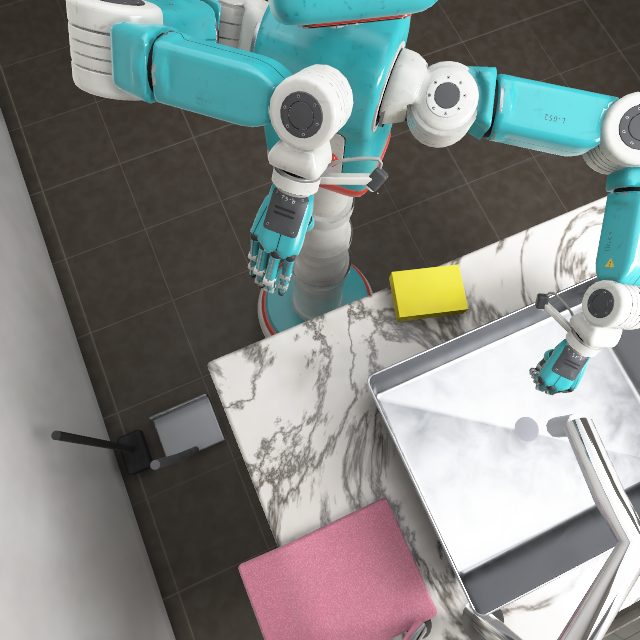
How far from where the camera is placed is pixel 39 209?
1924 mm

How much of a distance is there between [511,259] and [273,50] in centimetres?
64.0

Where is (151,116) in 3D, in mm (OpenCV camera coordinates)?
(-666, -804, 2042)

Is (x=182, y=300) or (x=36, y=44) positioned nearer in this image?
(x=182, y=300)

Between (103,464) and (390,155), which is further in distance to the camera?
(390,155)

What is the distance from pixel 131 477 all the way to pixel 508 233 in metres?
1.591

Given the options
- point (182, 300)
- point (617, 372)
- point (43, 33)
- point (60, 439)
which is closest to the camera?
point (617, 372)

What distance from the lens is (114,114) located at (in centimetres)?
204.0

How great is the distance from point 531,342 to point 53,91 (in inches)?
80.94

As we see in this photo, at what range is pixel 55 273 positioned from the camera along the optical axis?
1.859 meters

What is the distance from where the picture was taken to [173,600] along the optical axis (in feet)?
5.215

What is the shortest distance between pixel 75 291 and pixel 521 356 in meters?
1.535

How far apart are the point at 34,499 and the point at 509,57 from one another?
230.2 centimetres

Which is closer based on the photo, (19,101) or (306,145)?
(306,145)

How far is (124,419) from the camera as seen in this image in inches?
68.09

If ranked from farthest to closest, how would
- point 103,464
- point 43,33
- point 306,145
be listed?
1. point 43,33
2. point 103,464
3. point 306,145

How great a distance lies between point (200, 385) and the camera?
1767 mm

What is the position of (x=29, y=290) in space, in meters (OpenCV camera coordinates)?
(-0.877, -0.089, 1.559)

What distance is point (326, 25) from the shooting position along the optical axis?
17.97 inches

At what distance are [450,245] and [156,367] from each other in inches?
45.26

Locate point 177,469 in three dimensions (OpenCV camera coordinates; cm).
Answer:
(-46.7, 48.9, 169.2)

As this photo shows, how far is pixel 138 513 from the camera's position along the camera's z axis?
1.653 metres

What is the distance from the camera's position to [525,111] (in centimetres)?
59.8
